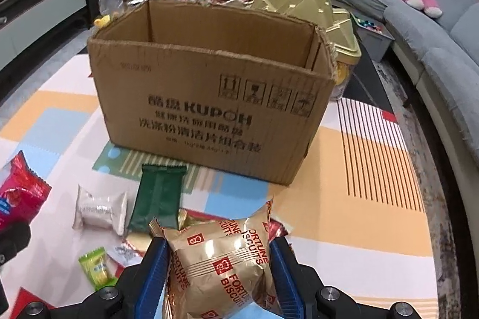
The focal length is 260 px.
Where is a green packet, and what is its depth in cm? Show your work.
Position in the image: (159, 195)
Opposite edges: (136, 195), (180, 201)
Apparent span = √((180 - 136)² + (201 - 195)²) = 44 px
True span ≈ 4.9 cm
Depth = focal length × true span / apparent span = 260 × 4.9 / 44 = 29.0 cm
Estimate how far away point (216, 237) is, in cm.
10.8
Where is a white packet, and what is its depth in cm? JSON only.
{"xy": [102, 212], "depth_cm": 24.8}
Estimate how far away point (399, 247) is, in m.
0.27
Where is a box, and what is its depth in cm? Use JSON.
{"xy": [220, 87], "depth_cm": 21.9}
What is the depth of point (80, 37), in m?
1.41
